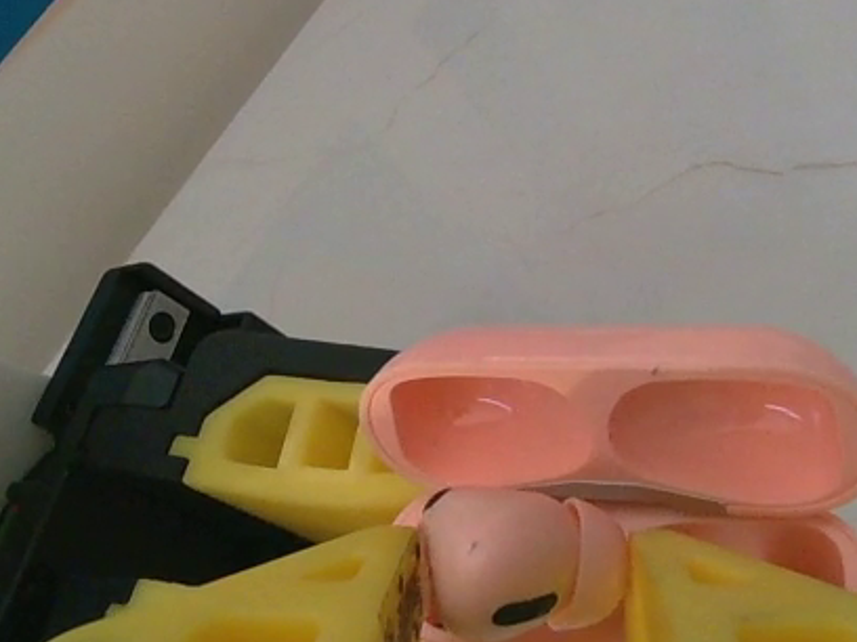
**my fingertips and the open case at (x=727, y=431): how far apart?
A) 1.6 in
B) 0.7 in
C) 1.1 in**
C

